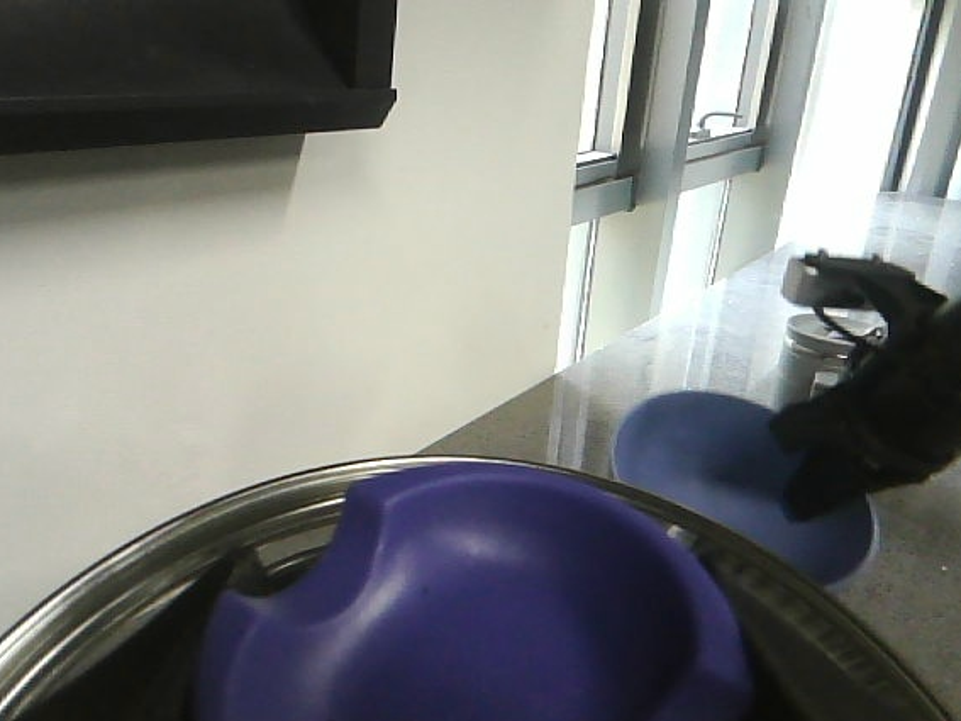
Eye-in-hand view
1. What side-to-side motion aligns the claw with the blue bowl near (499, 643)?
0.003m right.
